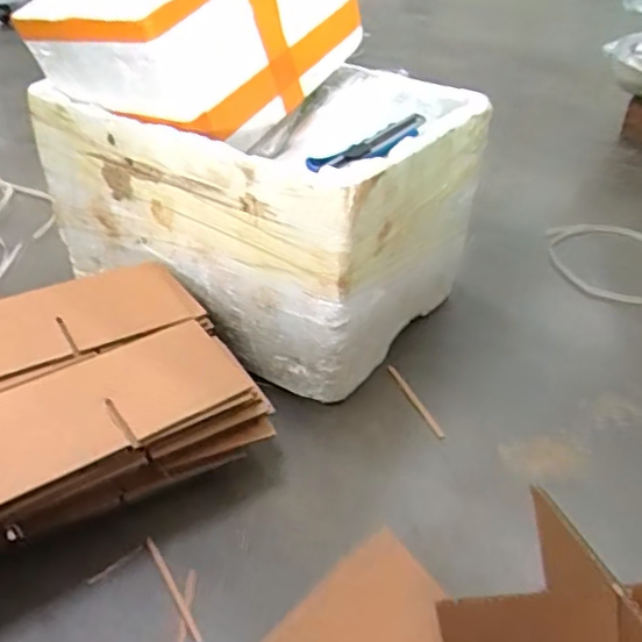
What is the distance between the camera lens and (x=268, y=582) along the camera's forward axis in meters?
0.619

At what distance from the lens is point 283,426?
0.767 m

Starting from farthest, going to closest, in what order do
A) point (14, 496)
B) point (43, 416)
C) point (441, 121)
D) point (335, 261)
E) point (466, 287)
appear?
point (466, 287), point (441, 121), point (335, 261), point (43, 416), point (14, 496)

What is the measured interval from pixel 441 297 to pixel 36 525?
63.2 centimetres

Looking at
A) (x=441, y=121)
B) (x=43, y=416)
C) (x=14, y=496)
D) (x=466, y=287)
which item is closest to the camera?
(x=14, y=496)

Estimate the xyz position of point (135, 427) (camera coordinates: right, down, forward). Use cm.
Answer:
(-17.3, 9.9, 60.7)

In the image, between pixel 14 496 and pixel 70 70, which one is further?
pixel 70 70

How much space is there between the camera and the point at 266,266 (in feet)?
2.377

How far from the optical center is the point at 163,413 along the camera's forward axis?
0.623m

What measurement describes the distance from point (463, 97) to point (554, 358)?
0.380 m

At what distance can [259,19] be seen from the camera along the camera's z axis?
0.749 metres

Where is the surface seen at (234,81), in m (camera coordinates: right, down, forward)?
(-0.098, -0.270, 0.738)

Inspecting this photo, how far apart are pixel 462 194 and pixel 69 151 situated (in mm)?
513

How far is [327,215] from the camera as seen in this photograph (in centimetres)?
64.2

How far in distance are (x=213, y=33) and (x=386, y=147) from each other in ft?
0.723

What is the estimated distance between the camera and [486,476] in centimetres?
71.0

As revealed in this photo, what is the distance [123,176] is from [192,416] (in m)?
0.331

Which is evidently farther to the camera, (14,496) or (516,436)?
(516,436)

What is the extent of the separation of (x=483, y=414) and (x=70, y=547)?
0.491 meters

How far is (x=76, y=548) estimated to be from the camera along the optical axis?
2.048 ft

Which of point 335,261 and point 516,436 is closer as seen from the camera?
point 335,261

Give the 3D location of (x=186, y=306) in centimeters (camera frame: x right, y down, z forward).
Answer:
(-15.3, -1.7, 74.5)

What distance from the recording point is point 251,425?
668 mm
